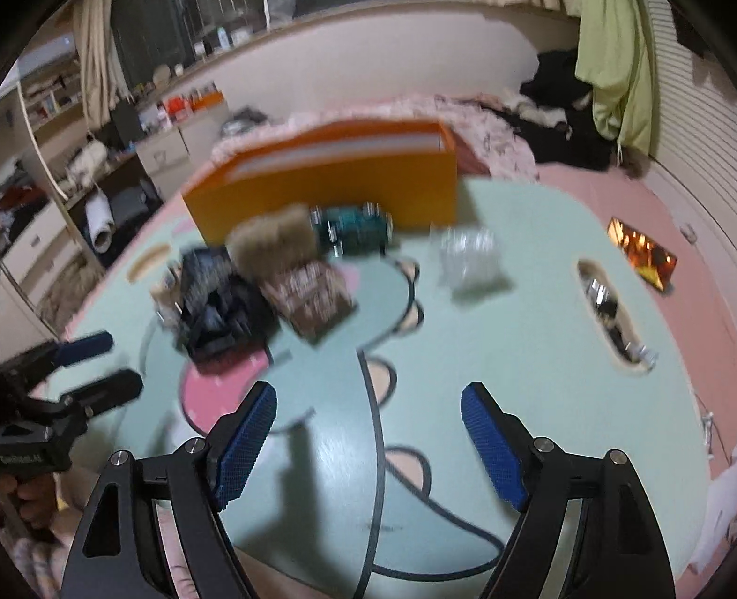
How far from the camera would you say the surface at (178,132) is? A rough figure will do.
Estimated at 94 centimeters.
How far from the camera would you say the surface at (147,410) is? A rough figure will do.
Estimated at 14 centimeters.
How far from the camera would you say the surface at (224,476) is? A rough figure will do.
Estimated at 6 centimeters.
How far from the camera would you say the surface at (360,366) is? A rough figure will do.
Estimated at 14 centimeters.
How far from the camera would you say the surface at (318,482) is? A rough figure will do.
Estimated at 10 centimeters.
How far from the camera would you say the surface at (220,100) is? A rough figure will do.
Estimated at 92 centimeters.
